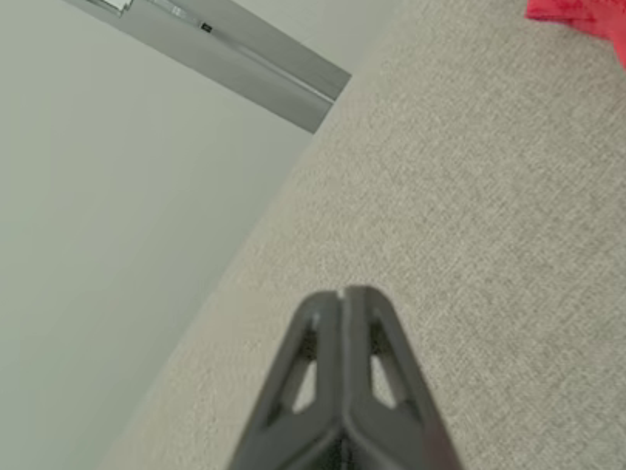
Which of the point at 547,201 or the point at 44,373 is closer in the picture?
the point at 547,201

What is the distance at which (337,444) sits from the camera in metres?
0.080

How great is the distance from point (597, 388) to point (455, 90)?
0.153 meters

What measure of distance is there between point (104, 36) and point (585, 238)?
0.599 m

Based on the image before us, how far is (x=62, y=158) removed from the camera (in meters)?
0.763

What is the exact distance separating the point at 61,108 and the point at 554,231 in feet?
2.016

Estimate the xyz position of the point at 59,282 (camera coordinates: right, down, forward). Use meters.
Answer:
(-0.272, 0.052, 0.827)

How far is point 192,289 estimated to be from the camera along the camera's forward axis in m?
0.857

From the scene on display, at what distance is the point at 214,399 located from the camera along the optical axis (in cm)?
37.9

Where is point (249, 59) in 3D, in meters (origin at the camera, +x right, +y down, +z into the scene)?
(-0.060, -0.169, 0.745)

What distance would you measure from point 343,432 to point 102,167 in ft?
2.403

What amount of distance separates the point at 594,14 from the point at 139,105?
23.26 inches

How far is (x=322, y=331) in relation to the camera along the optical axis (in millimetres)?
96

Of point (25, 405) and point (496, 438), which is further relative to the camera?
point (25, 405)

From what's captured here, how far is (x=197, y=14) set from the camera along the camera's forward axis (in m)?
0.720

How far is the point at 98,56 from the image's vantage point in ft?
2.369

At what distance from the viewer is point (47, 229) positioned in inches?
31.31

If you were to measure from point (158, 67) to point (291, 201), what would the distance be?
1.230 feet

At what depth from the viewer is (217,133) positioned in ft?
2.551

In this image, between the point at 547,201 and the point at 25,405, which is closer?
the point at 547,201

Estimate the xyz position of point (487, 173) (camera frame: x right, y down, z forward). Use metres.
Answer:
(0.060, -0.020, 0.262)
